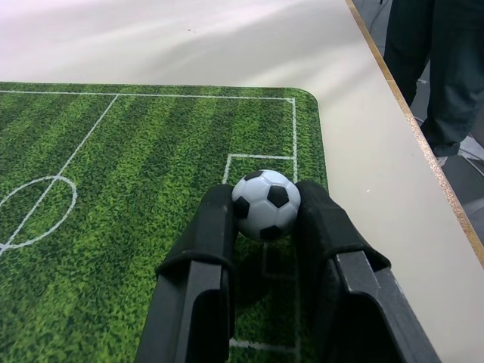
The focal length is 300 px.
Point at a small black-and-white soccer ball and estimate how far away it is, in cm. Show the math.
Position in the image: (265, 205)
Endpoints: (260, 170), (275, 239)
Size in pixels = sqrt((275 - 260)^2 + (239 - 170)^2) = 71 px
Actual size: about 2.1 cm
Distance from the camera = focal length * actual size / size in pixels = 300 * 2.1 / 71 = 8.9 cm
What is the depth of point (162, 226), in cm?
10.9
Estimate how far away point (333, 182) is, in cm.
12.1
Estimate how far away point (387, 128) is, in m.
0.145
